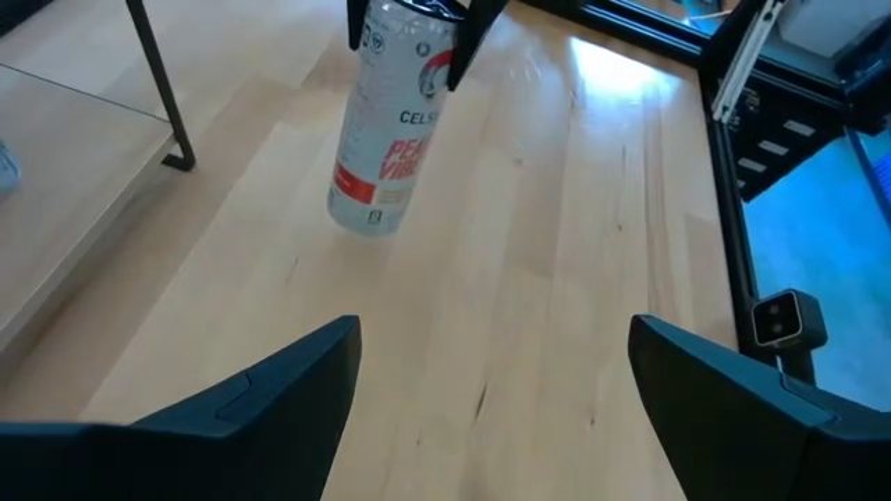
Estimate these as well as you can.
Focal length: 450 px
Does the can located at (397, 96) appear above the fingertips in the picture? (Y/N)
Y.
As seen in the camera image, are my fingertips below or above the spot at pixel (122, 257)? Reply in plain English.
In the camera image, the fingertips are below the spot at pixel (122, 257).
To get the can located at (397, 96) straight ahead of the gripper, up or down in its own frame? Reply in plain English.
In gripper coordinates, pointing straight at the can located at (397, 96) requires the gripper to move up.
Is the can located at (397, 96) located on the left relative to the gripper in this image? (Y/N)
Y.
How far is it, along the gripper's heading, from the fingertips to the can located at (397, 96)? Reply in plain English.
The approach depth from the fingertips to the can located at (397, 96) is about 0.177 m.
